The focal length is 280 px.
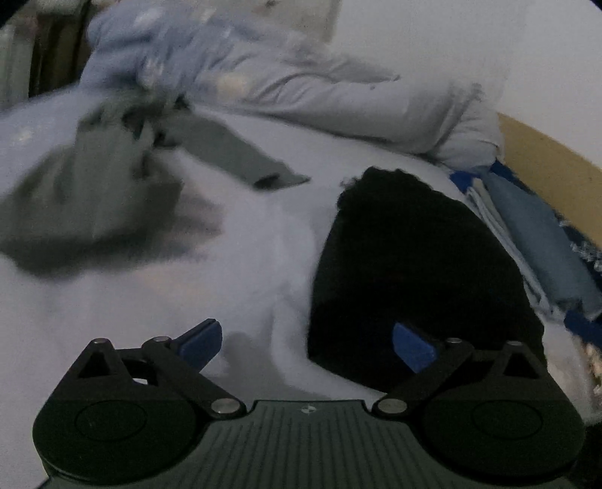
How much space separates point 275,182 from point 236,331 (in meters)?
0.216

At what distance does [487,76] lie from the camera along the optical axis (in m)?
1.046

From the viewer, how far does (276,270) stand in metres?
0.217

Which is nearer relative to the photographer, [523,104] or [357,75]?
[357,75]

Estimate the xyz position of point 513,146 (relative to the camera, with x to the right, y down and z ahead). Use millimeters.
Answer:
(987, -552, 1035)

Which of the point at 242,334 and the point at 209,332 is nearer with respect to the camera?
the point at 209,332

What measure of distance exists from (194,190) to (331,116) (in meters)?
0.478

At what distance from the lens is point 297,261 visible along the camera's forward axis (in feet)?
0.766

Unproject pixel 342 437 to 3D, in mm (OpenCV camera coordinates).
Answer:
(6, 37, 49)

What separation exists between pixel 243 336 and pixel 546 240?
55.4cm

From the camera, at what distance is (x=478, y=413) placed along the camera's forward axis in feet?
0.161

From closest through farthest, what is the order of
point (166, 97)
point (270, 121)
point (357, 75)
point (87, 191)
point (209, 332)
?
point (209, 332), point (87, 191), point (166, 97), point (270, 121), point (357, 75)

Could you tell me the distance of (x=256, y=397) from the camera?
0.453 ft

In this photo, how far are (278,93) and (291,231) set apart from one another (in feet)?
1.564

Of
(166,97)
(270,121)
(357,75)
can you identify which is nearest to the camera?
(166,97)

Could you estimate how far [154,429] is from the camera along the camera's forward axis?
46 mm

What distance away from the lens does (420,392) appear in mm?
65

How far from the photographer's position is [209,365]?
5.65 inches

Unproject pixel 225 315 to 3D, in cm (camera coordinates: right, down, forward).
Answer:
(-5.4, 3.6, 17.2)

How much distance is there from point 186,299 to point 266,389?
77 millimetres

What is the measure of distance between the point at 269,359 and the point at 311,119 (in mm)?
604

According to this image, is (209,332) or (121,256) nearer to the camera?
(209,332)

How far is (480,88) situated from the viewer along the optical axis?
727 mm
